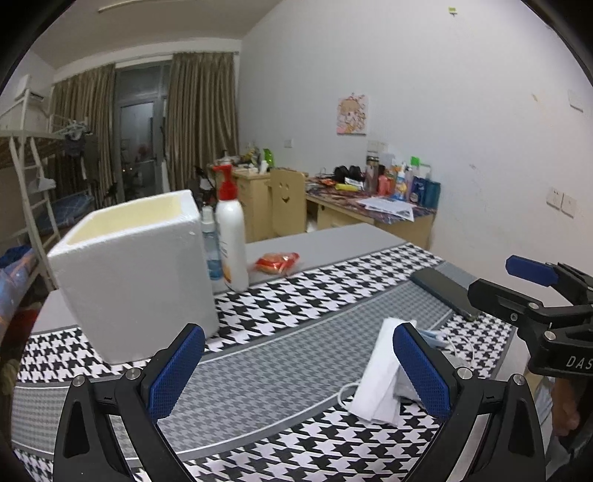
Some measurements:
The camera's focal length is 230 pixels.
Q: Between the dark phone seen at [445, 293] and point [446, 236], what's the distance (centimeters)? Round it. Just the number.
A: 91
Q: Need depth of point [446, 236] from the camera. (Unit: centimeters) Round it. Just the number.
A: 106
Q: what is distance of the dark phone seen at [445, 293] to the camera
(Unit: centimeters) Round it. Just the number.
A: 35
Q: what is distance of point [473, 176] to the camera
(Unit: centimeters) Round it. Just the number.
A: 84
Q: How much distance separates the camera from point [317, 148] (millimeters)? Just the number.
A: 1812
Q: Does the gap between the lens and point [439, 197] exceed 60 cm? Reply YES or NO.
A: YES
